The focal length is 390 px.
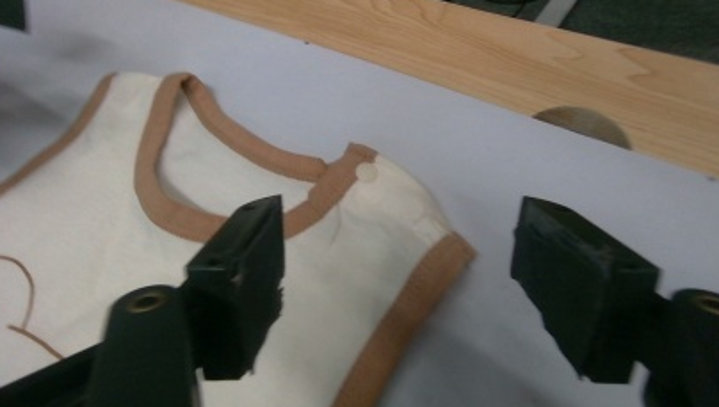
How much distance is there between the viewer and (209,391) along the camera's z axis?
0.124 meters

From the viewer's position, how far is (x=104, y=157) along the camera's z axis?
0.612 ft

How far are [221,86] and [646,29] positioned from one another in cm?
133.6

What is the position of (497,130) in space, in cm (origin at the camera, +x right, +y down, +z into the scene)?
(6.1, -3.2, 17.1)

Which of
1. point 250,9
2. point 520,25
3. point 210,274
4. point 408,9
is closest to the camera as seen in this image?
point 210,274

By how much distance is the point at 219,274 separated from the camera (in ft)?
0.217

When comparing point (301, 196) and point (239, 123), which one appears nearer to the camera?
point (301, 196)

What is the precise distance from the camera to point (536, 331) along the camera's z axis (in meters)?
0.124

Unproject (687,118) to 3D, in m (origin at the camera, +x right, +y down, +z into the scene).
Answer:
(0.161, -0.042, 0.187)

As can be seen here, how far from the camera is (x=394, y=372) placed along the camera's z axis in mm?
122

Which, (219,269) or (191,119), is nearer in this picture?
(219,269)

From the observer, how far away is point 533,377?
117mm

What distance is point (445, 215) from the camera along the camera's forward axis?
15.0 cm

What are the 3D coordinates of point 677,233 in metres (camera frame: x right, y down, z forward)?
(0.113, 0.011, 0.136)

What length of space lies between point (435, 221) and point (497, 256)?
25mm

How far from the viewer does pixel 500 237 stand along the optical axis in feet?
0.468

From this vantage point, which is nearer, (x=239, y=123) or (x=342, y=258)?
(x=342, y=258)

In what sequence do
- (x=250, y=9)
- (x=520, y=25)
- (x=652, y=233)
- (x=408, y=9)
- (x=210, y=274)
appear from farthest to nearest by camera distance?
(x=250, y=9), (x=408, y=9), (x=520, y=25), (x=652, y=233), (x=210, y=274)

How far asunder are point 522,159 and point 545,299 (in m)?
0.091

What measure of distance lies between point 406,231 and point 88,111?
0.181 meters

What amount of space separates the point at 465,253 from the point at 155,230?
0.412 feet

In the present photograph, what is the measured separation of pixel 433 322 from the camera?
129mm

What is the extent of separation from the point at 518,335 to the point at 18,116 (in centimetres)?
27.6
